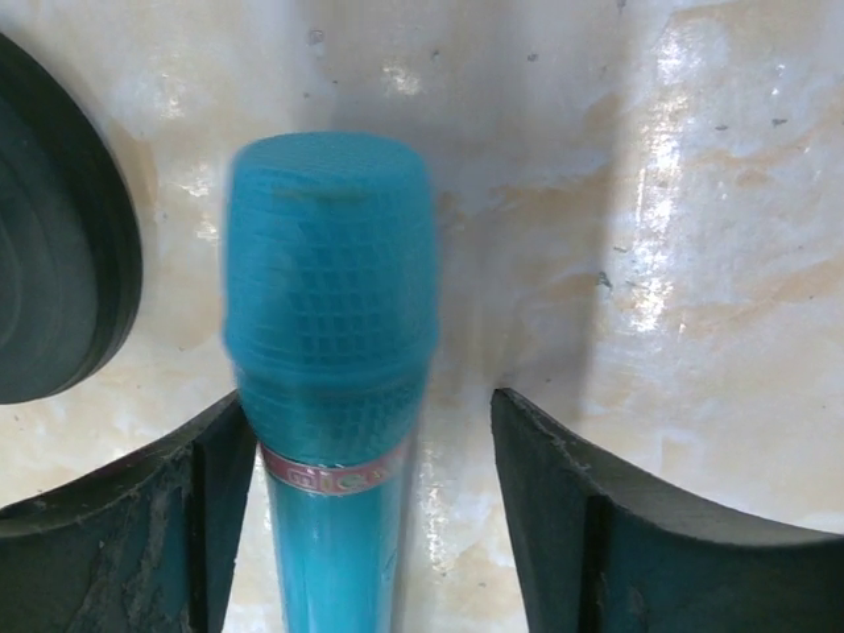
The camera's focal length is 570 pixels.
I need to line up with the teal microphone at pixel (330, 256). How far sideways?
Left 0.3 inches
